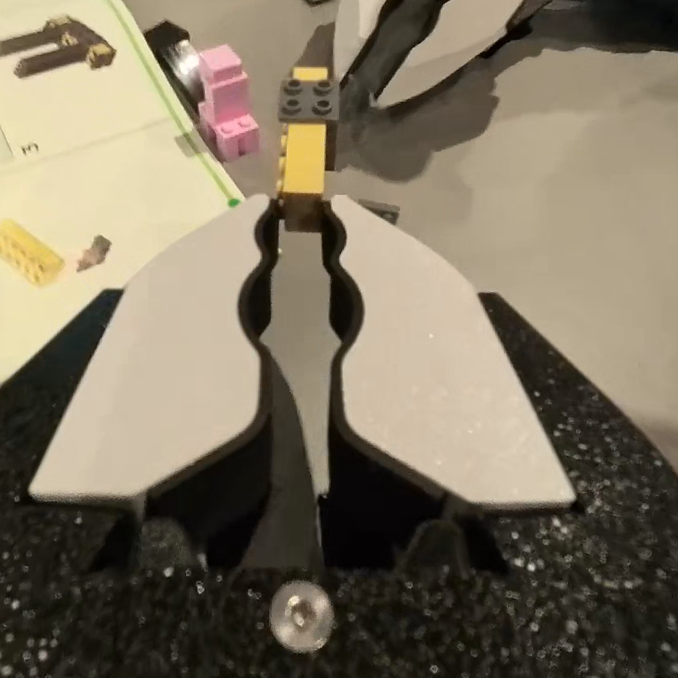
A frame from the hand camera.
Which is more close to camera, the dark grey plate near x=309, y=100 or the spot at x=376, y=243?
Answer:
the spot at x=376, y=243
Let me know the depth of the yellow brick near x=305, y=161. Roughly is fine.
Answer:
13 cm
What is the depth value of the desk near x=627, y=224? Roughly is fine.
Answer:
23 cm
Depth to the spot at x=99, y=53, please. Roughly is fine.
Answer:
22 cm
